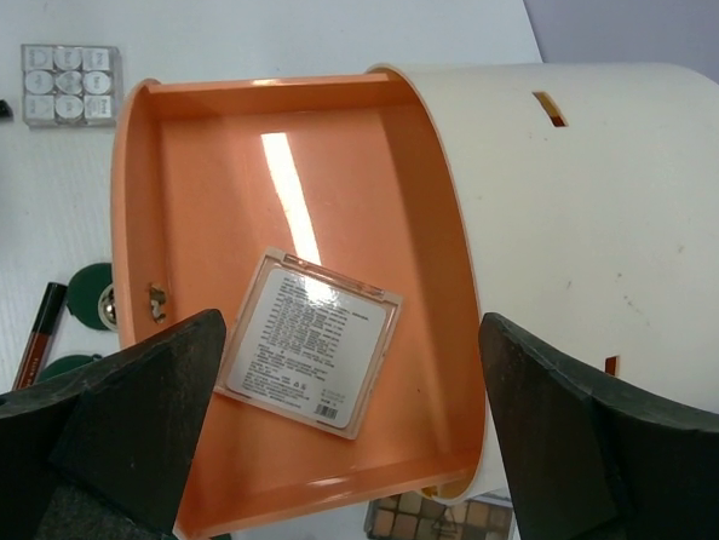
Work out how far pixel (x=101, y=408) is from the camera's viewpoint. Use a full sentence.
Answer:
In this image, the depth of pixel (x=101, y=408) is roughly 0.084 m.
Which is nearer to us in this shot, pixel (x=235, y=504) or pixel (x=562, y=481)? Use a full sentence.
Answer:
When pixel (x=235, y=504) and pixel (x=562, y=481) are compared by distance to the camera, the closer is pixel (x=562, y=481).
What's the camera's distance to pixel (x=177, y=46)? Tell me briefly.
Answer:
The z-distance from the camera to pixel (x=177, y=46) is 0.408 m.
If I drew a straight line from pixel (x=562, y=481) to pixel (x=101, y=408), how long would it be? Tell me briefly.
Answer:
The distance separating pixel (x=562, y=481) and pixel (x=101, y=408) is roughly 0.084 m.
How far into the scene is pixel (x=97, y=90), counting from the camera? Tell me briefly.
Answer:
Measured from the camera, pixel (x=97, y=90) is 0.386 m away.
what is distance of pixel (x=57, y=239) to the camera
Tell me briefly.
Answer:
Pixel (x=57, y=239) is at a depth of 0.370 m.
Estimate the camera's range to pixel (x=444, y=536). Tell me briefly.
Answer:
Looking through the camera, pixel (x=444, y=536) is about 0.401 m away.
